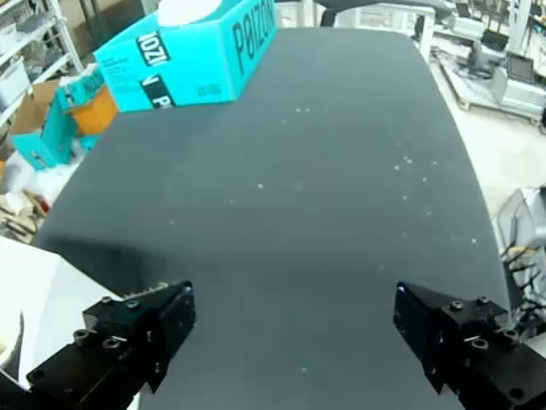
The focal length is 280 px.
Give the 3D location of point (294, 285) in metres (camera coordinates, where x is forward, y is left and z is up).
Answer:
(0.267, -0.020, -0.079)

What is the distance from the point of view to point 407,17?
6.764 ft

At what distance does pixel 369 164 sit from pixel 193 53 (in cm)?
33.1

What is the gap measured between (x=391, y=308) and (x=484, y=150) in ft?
5.19

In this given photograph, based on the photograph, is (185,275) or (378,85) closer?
(185,275)

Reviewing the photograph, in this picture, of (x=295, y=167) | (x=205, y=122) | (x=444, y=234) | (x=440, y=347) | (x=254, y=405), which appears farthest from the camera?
(x=205, y=122)

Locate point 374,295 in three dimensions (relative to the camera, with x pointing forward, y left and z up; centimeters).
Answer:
(24.6, -9.6, -8.8)

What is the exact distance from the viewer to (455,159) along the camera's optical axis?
33.1cm

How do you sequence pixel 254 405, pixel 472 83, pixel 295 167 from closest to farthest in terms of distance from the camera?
pixel 254 405, pixel 295 167, pixel 472 83

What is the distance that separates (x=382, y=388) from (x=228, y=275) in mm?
188

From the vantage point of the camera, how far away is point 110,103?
1347 mm

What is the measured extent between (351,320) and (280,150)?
9.58 inches

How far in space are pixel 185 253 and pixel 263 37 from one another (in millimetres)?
535

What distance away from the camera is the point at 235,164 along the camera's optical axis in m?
0.38

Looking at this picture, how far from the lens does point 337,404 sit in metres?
0.19

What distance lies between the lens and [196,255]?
0.30m

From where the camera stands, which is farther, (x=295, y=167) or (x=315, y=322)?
(x=295, y=167)

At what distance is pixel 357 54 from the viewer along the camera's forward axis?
0.55 meters

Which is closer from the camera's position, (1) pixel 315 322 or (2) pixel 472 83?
(1) pixel 315 322

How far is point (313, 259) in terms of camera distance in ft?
0.92

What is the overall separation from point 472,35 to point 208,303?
11.426ft

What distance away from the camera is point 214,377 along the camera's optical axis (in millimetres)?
220

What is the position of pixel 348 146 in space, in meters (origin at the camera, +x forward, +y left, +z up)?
(0.371, -0.104, 0.081)
